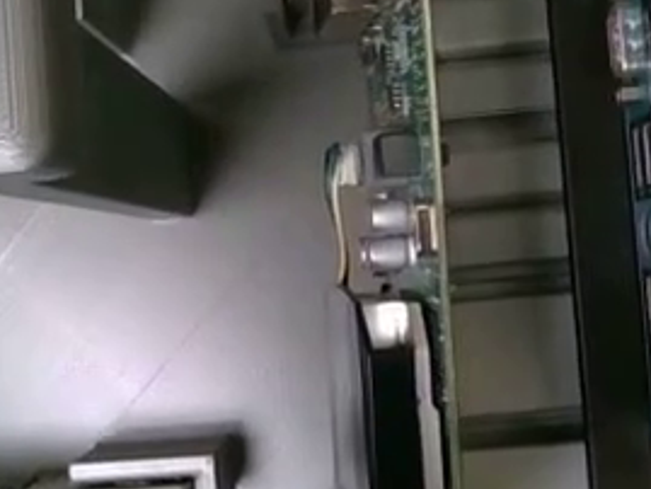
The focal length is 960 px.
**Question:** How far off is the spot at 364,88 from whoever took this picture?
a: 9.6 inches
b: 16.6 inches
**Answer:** a

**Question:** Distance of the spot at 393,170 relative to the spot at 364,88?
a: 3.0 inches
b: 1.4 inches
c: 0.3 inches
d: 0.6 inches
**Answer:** a

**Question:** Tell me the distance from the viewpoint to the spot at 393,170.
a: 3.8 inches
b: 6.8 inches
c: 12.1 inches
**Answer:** b

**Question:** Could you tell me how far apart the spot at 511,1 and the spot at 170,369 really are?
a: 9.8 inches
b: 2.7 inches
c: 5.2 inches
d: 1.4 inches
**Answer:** c

